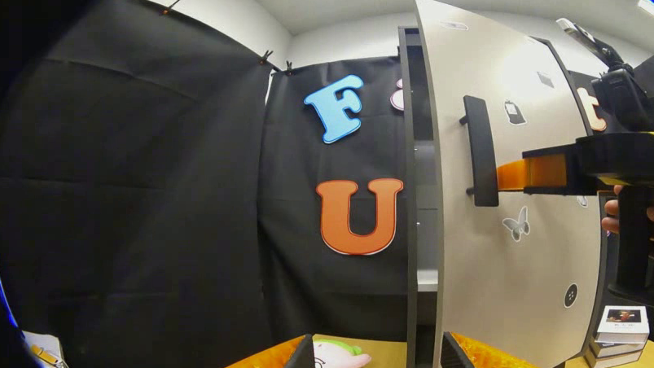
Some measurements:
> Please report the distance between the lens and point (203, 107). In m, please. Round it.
0.81 meters.
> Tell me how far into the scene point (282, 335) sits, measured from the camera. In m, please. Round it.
0.87 meters.
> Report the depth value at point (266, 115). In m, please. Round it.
1.07 meters.
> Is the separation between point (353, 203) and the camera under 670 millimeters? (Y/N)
N.
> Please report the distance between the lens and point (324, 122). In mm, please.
1018 millimeters.
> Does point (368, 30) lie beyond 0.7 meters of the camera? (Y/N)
Y.
